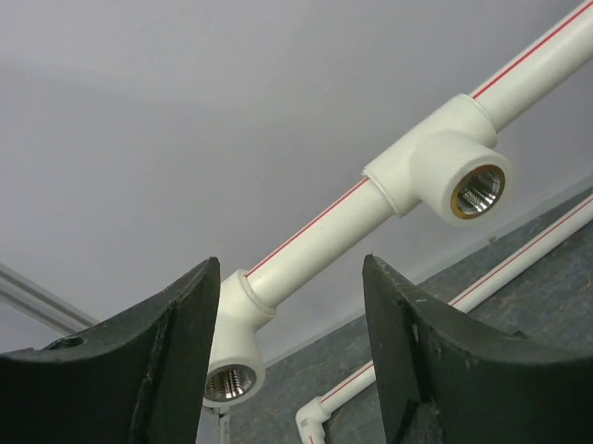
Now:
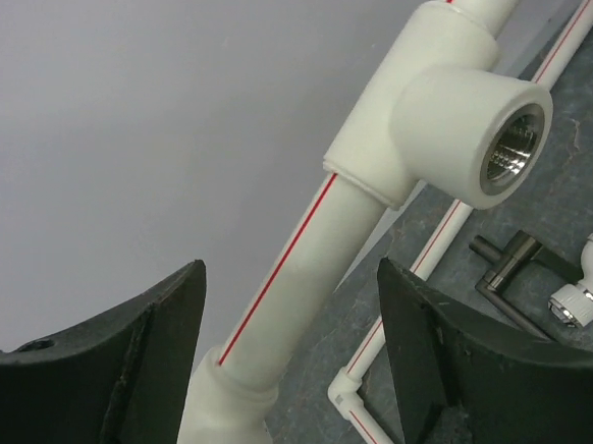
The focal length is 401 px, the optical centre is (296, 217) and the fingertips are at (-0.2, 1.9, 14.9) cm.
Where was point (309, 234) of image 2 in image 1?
[336, 214]
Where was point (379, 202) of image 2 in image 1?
[389, 205]
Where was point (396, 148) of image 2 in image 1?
[410, 172]
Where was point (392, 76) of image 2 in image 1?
[422, 128]
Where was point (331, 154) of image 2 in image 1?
[370, 166]
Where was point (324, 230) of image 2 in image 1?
[346, 214]
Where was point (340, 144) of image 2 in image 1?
[378, 161]
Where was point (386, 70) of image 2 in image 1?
[420, 124]
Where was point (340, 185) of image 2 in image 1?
[368, 186]
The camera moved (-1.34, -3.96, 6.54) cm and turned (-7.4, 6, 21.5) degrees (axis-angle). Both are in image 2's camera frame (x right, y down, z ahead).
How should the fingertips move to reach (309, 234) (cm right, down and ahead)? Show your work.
Same point in image 1: (336, 214)
Lens distortion: small
Corrected for the turn = (336, 214) rotated by (7.4, -6, -21.5) degrees = (281, 156)
Shift in y = 156 − 234 = -78 px
Pixels from centre = 156 − 217 = -61 px
Depth = (focal length × move down − pixels from centre × move ahead) / shift = (401 × (-3.96) − (-61) × 6.54) / (-78) = (-1587.96 − (-398.94)) / (-78) = -1189.02 / (-78) = 15.2 cm
Right of the camera = (x − centre x) × depth / focal length = (309 − 296) × 15.2 / 401 = 0.5 cm
Down from the camera = (y − centre y) × depth / focal length = (234 − 217) × 15.2 / 401 = 0.6 cm
Offset = (right, down, depth) − fingertips = (0.5, 0.6, 15.2) − (-0.2, 1.9, 14.9) = (0.7, -1.3, 0.3) cm
Would closing now pinch that exact spot? maybe
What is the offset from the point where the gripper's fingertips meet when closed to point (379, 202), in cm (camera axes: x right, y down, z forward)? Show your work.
Same point in image 1: (389, 205)
Lens distortion: small
Corrected for the turn = (389, 205) rotated by (7.4, -6, -21.5) degrees = (327, 129)
Shift in y = 129 − 202 = -73 px
Pixels from centre = 129 − 217 = -88 px
Depth = (focal length × move down − pixels from centre × move ahead) / shift = (401 × (-3.96) − (-88) × 6.54) / (-73) = (-1587.96 − (-575.52)) / (-73) = -1012.44 / (-73) = 13.9 cm
Right of the camera = (x − centre x) × depth / focal length = (379 − 296) × 13.9 / 401 = 2.9 cm
Down from the camera = (y − centre y) × depth / focal length = (202 − 217) × 13.9 / 401 = -0.5 cm
Offset = (right, down, depth) − fingertips = (2.9, -0.5, 13.9) − (-0.2, 1.9, 14.9) = (3.1, -2.4, -1.0) cm
Would closing now pinch that exact spot? no
